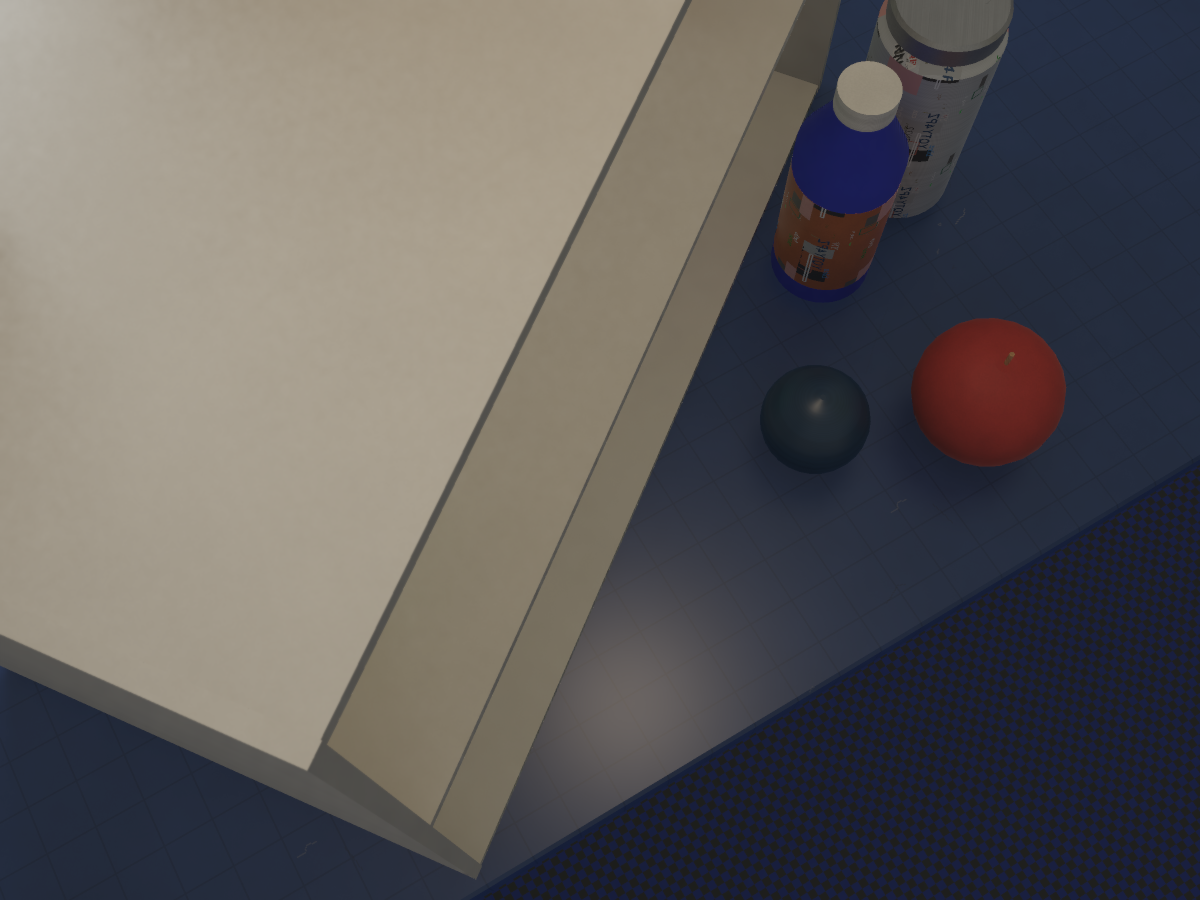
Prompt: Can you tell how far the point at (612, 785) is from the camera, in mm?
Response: The depth is 643 millimetres.

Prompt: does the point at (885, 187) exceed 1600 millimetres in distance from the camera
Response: nope

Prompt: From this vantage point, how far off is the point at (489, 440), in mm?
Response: 506 millimetres from the camera.

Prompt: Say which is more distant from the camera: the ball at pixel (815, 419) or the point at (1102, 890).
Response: The point at (1102, 890), I'd say.

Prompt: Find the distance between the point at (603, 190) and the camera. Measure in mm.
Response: Around 547 millimetres.

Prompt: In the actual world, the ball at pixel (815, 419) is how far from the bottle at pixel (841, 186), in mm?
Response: Best guess: 114 millimetres.

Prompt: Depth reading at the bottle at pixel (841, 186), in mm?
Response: I'd say 635 millimetres.

